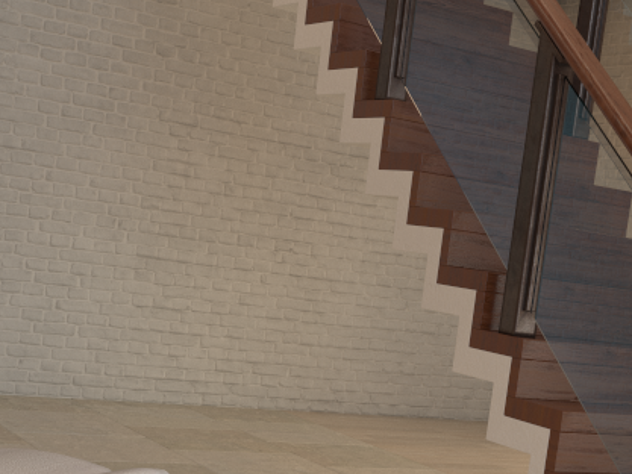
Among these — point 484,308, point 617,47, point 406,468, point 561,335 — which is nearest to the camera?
point 561,335

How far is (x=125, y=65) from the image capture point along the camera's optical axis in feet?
27.0

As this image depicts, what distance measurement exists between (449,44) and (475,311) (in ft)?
3.28

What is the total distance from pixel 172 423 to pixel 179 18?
243 cm

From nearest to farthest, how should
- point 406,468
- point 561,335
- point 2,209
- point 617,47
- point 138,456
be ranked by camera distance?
point 561,335, point 617,47, point 138,456, point 406,468, point 2,209

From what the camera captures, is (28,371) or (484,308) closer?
(484,308)

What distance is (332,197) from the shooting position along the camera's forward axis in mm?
8902

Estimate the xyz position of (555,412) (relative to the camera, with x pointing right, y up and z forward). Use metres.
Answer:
(0.72, -0.52, 3.96)

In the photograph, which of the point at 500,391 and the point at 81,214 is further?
the point at 81,214

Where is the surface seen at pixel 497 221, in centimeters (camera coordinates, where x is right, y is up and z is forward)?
(60, 5, 444)

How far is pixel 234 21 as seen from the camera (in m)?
8.54

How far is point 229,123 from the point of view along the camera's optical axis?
8552mm

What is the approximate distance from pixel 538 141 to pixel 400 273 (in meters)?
4.98

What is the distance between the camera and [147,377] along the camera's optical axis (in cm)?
838

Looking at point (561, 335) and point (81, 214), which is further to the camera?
point (81, 214)

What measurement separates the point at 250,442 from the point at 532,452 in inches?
134

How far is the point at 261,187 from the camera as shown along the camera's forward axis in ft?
28.4

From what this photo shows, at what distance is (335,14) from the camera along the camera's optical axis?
5514 mm

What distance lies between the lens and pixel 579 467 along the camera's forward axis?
3972 mm

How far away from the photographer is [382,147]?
5069mm

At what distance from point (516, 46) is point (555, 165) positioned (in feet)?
1.59

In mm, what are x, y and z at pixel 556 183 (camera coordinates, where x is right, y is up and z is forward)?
(752, 167, 4180)

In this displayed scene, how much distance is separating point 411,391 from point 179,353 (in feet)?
5.74
